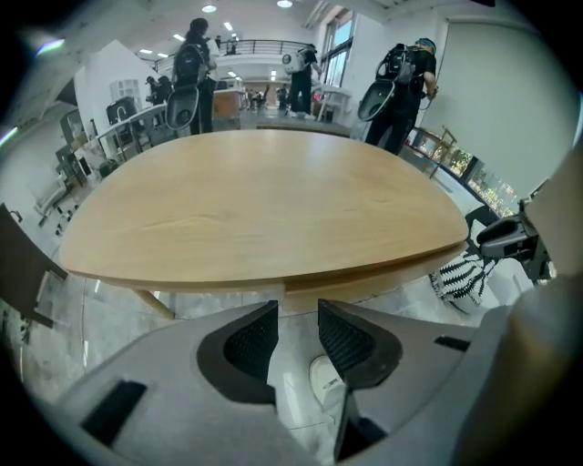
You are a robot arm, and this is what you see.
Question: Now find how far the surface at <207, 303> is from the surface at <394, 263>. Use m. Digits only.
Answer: 0.585

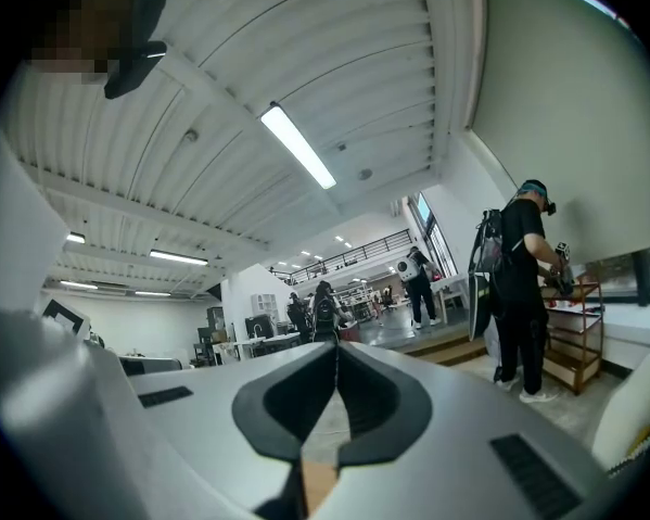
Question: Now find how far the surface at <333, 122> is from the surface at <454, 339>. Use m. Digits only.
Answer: 3.052

